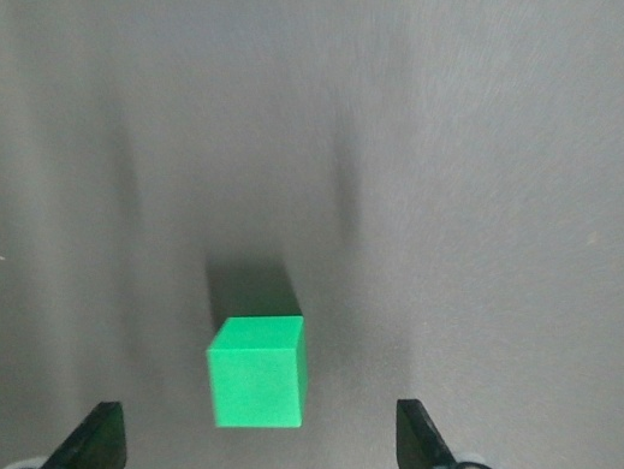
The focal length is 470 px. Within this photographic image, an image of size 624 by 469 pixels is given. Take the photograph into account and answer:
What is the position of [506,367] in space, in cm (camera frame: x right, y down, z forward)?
(8.7, 5.9, 20.8)

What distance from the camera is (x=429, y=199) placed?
7.72 inches

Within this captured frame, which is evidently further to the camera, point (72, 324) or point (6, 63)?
point (72, 324)

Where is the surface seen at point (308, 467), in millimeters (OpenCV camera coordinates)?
(-2, 115, 224)

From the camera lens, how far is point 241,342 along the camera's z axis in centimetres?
18.1

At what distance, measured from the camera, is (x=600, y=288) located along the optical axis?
0.199m

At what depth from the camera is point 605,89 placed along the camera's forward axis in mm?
184

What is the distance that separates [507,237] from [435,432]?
101mm

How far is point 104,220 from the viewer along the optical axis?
8.05 inches

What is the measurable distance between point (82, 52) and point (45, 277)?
0.102 m

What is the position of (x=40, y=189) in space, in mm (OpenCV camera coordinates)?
(-122, -20, 203)

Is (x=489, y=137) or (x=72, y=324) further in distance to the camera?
(x=72, y=324)

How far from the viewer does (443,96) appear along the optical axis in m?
0.188

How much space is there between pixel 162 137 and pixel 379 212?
3.81 inches

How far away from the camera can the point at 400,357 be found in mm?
210

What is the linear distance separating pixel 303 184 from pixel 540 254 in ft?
0.339

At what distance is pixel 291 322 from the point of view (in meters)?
0.201

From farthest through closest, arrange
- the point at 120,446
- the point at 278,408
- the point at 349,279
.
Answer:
the point at 349,279, the point at 278,408, the point at 120,446

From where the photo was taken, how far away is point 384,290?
0.205 metres

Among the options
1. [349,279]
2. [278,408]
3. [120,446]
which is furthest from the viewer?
[349,279]

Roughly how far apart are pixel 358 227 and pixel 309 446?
0.110m

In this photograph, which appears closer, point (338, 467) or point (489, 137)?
point (489, 137)

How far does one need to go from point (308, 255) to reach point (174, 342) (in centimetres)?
7.6
